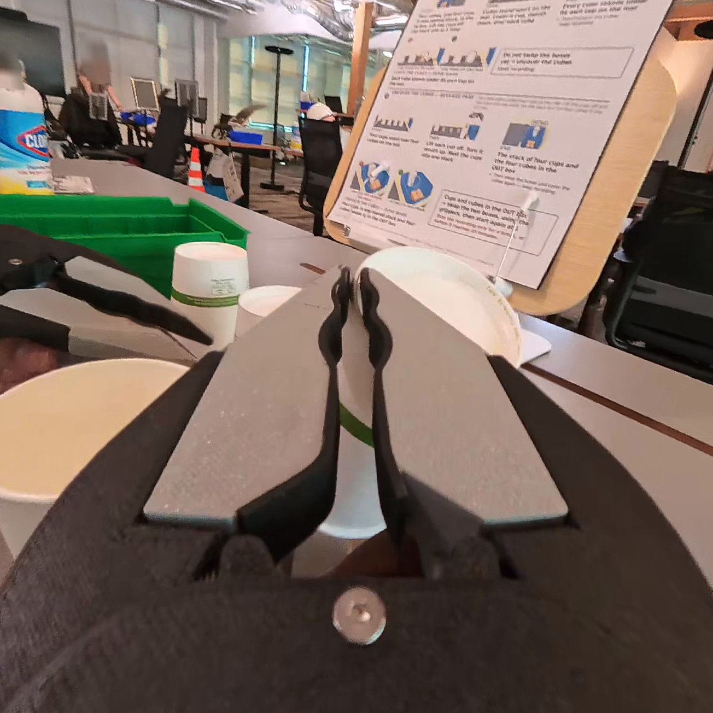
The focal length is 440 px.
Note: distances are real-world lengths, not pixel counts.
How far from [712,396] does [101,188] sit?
4.456 feet

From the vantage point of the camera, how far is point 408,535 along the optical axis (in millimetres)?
80

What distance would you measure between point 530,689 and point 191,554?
4.3 centimetres

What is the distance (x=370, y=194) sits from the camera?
0.514 m

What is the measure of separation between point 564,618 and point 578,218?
0.394 metres

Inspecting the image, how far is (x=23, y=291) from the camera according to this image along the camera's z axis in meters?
0.235

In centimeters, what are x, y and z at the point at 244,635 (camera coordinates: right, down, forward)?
(-1.2, 3.0, 5.2)

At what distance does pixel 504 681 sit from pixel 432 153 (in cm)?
49.4

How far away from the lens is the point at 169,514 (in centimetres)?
6.7

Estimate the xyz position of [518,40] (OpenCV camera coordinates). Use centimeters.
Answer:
(16.6, -32.4, 41.4)

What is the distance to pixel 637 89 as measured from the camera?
1.142 ft

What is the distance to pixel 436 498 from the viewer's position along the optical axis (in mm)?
69

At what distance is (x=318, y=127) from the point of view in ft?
9.304

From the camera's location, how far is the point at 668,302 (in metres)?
1.494

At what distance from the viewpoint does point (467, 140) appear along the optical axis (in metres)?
0.439

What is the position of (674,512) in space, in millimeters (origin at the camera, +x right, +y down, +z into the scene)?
(232, 109, 333)

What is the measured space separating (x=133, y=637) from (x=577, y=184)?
1.417 feet
